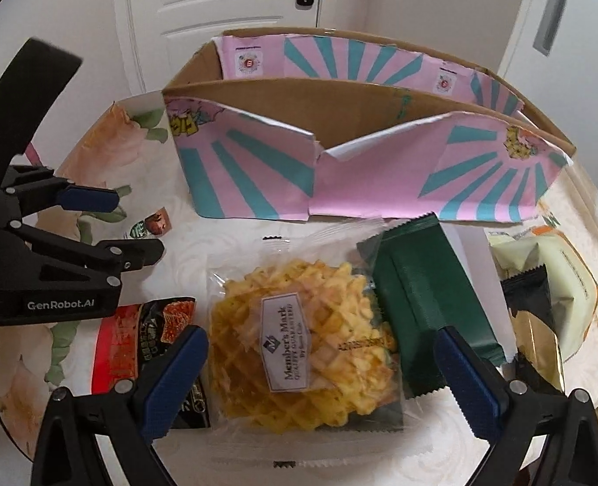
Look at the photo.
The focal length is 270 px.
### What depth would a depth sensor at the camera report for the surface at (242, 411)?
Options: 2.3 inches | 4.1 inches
4.1 inches

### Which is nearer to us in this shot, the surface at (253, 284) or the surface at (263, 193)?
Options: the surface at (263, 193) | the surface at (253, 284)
the surface at (253, 284)

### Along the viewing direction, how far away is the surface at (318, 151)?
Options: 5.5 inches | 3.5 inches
5.5 inches

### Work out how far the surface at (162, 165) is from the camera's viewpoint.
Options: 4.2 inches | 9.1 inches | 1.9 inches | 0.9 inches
9.1 inches

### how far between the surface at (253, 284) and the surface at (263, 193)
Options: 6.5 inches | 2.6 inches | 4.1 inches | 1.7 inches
2.6 inches

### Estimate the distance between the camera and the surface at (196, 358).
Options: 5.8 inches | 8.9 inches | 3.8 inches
3.8 inches

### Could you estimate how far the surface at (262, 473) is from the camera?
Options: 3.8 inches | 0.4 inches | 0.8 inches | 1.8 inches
3.8 inches

